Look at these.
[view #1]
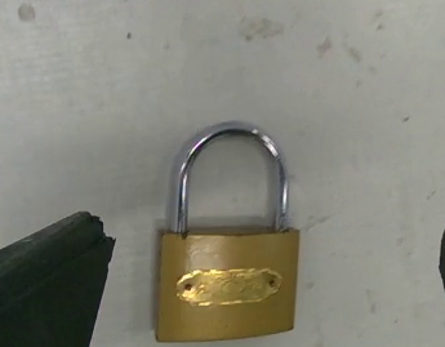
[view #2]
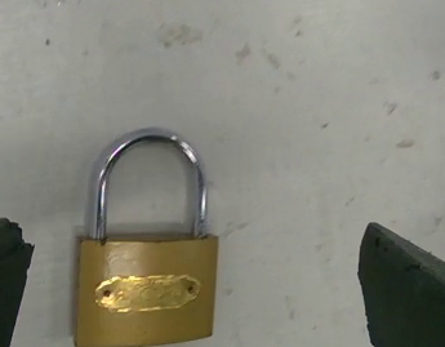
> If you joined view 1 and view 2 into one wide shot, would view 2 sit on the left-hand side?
no
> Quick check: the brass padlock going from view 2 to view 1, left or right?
right
